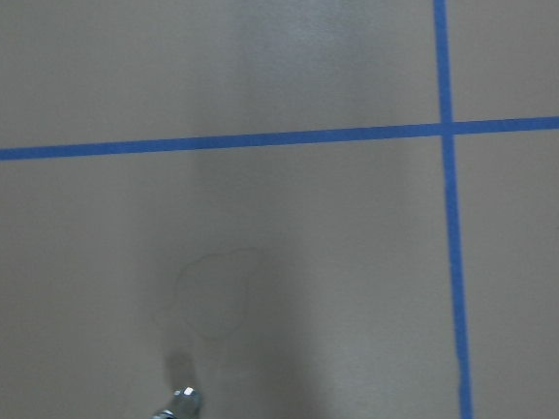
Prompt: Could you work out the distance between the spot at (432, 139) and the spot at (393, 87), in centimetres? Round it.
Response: 5

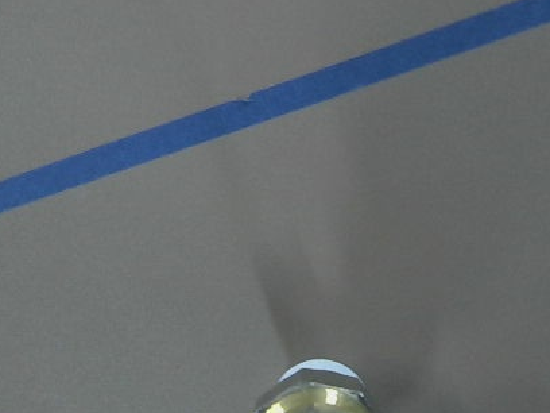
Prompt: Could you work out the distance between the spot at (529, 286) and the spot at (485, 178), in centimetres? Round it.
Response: 4

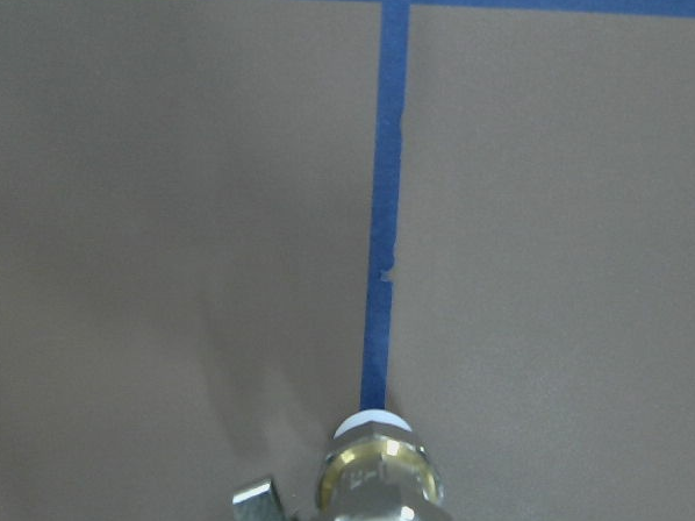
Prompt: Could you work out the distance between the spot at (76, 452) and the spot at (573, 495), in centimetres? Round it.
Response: 21

